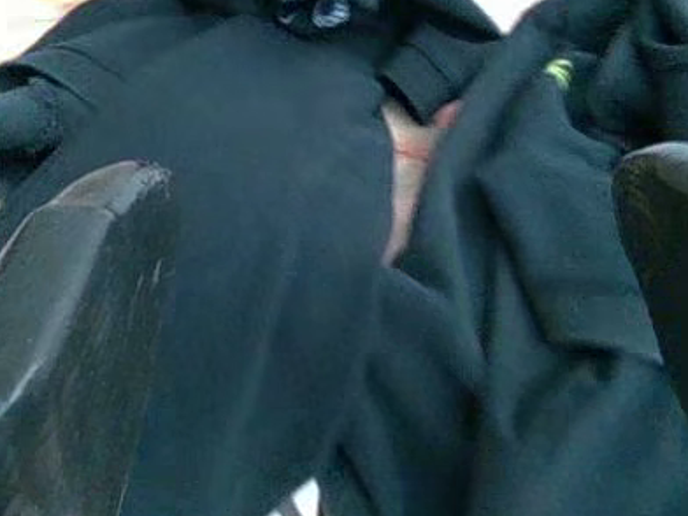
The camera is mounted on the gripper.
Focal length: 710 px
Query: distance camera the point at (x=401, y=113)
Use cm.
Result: 37.1 cm, roughly.
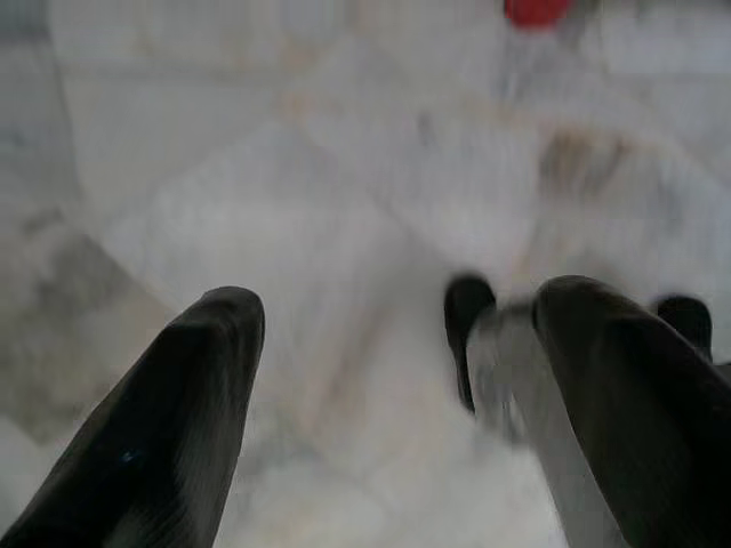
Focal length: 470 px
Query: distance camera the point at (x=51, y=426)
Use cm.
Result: 68.7 cm, roughly.
